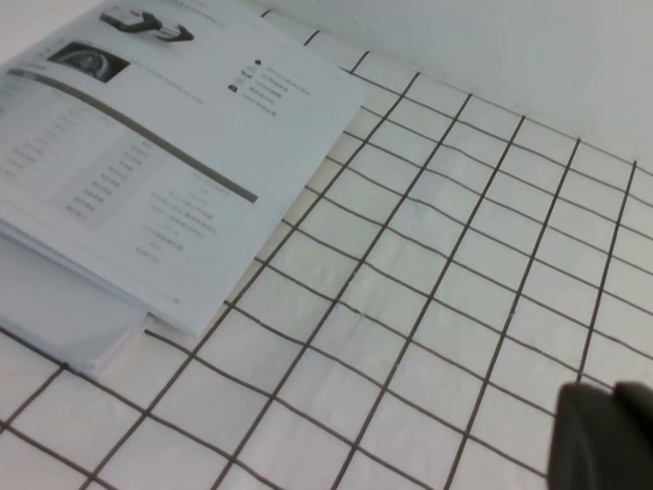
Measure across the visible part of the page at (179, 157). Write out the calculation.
Real size ~ 20.5 cm
Edge pixels: (22, 58), (279, 220)
Size in the image = sqrt((279 - 22)**2 + (220 - 58)**2) = 304 px
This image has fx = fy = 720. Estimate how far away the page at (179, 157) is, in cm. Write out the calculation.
Depth = focal length * real size / size in the image = 720 * 20.5 / 304 = 48.6 cm
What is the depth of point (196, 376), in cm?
37.4
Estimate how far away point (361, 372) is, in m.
0.399
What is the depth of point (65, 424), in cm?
34.1
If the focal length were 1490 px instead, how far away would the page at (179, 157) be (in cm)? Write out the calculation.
Depth = focal length * real size / size in the image = 1490 * 20.5 / 304 = 100.5 cm
